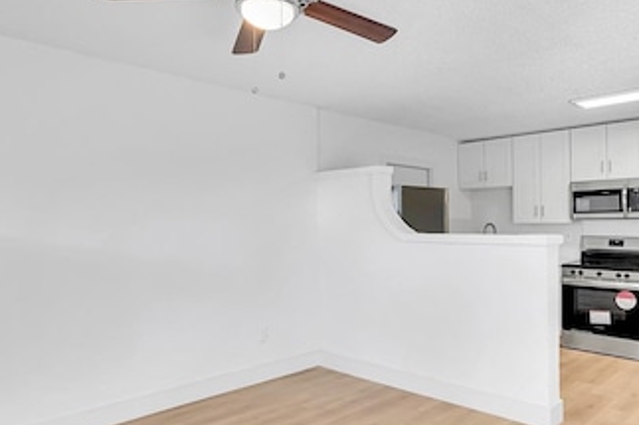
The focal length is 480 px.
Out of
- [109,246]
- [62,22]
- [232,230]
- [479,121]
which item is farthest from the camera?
[479,121]

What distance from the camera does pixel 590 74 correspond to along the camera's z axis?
3249mm

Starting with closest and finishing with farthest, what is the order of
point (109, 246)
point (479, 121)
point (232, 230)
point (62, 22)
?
point (62, 22) < point (109, 246) < point (232, 230) < point (479, 121)

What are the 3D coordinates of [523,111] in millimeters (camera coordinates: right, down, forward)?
(1965, -957, 4423)

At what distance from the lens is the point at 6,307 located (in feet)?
9.45

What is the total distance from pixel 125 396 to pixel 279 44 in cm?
252

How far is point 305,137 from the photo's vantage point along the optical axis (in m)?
4.40

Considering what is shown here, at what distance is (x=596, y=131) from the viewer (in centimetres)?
486

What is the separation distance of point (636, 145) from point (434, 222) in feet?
7.25

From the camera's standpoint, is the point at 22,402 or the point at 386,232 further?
the point at 386,232

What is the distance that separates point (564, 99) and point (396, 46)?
1959 millimetres

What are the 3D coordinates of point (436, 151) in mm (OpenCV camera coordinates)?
(1465, -746, 5774)

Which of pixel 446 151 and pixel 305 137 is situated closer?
pixel 305 137

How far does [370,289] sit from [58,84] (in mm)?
2704

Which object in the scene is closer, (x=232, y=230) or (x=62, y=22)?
(x=62, y=22)

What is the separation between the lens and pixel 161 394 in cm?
343

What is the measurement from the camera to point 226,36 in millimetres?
2793

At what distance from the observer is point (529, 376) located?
9.83 ft

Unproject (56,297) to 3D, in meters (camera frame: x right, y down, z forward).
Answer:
(-1.60, 0.53, 3.05)

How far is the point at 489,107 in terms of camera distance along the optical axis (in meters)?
4.30

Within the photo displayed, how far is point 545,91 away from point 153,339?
3.53 meters

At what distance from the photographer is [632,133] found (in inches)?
181

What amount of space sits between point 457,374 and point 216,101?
9.09ft
